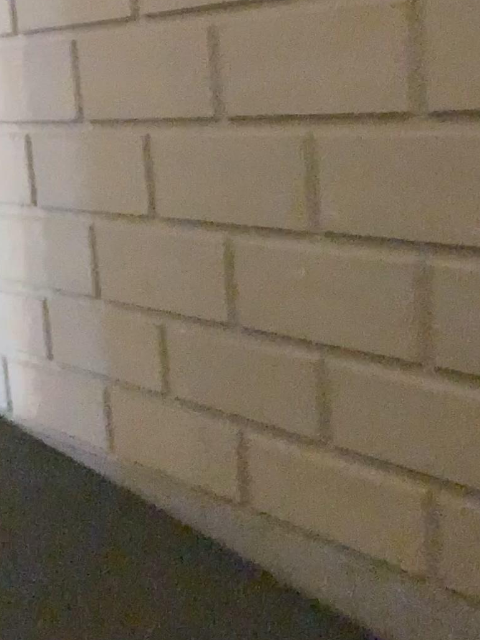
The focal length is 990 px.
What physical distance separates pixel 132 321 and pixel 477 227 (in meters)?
1.36

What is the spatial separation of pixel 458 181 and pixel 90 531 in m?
1.60

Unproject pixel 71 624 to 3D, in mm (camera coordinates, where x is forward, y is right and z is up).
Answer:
(2554, -420, -760)

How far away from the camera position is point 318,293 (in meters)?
2.45

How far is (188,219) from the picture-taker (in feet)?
9.13

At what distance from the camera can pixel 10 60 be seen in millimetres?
3348

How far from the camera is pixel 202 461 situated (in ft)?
9.76

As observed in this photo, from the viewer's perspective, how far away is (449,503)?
227 centimetres

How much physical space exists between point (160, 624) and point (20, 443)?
4.19 feet

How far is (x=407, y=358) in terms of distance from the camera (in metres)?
2.28

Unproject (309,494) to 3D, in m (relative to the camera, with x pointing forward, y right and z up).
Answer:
(2.65, 0.18, -0.46)

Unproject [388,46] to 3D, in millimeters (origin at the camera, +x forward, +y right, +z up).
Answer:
(2119, 324, 597)

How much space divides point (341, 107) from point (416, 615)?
1223mm

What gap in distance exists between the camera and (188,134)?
2.71 metres

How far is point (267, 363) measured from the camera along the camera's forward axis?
266 centimetres

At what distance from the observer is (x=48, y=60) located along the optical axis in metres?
3.18
